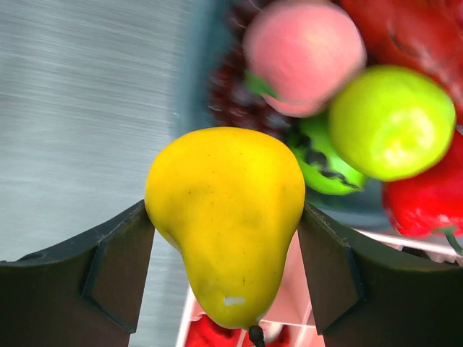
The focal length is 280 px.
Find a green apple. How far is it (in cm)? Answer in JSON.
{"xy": [393, 118], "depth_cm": 16.5}
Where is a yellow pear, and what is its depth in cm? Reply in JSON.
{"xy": [226, 187], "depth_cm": 11.5}
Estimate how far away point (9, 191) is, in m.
0.29
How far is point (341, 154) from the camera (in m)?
0.20
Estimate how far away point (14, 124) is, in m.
0.28
